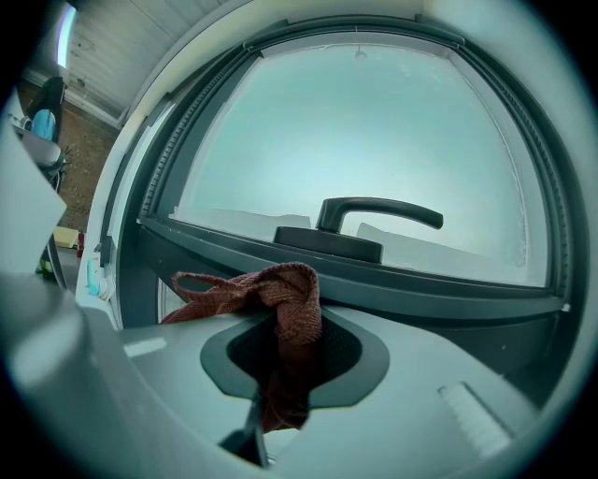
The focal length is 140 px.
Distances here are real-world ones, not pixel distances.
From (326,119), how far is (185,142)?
13.98 inches

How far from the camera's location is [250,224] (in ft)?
0.708

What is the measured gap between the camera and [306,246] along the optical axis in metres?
0.142

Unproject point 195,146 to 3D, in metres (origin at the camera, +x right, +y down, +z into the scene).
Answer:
(-0.287, -0.246, 0.300)

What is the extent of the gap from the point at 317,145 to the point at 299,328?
245 mm

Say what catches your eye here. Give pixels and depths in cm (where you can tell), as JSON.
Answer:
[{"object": "glass", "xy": [355, 123]}, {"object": "handle", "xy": [381, 205], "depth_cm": 12.8}, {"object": "window frame bottom rail", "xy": [393, 282]}, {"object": "cloth", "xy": [288, 297], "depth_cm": 8.0}]

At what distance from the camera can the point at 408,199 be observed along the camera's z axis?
0.157 m

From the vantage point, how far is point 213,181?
26.8 cm

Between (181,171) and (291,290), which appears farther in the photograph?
(181,171)

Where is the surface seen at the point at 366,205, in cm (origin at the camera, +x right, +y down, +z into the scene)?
(7.0, -3.0, 13.5)

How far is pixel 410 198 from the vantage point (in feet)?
0.514

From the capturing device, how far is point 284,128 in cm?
23.5

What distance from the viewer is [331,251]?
0.135m

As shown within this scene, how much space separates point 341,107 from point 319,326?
0.338 m

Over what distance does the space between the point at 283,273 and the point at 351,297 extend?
2.06 inches

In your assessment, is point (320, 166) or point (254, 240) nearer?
point (254, 240)

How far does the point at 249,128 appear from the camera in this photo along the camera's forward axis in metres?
0.267

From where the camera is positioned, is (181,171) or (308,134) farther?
(181,171)
